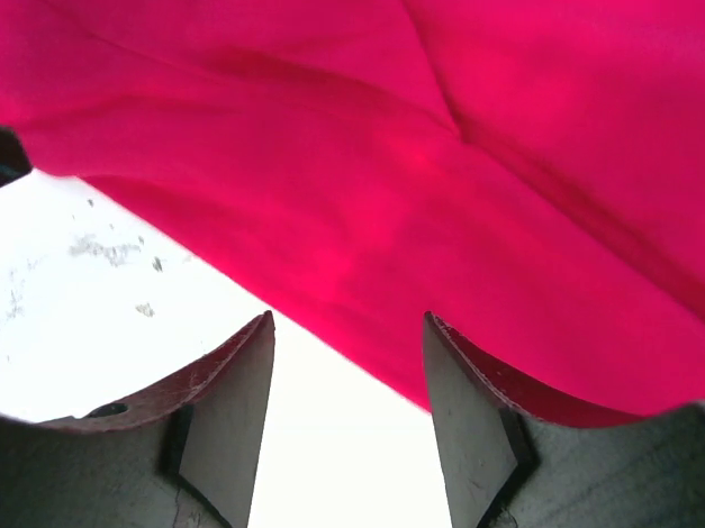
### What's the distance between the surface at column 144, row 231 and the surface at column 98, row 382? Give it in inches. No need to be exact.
~4 in

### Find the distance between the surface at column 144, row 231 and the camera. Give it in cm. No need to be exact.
Somewhere near 21 cm.

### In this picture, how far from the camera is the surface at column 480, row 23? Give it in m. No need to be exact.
0.17 m.

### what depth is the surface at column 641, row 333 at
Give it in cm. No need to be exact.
Depth: 19 cm.

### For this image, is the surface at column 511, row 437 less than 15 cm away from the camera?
Yes

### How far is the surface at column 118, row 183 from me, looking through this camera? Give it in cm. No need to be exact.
Approximately 21 cm.

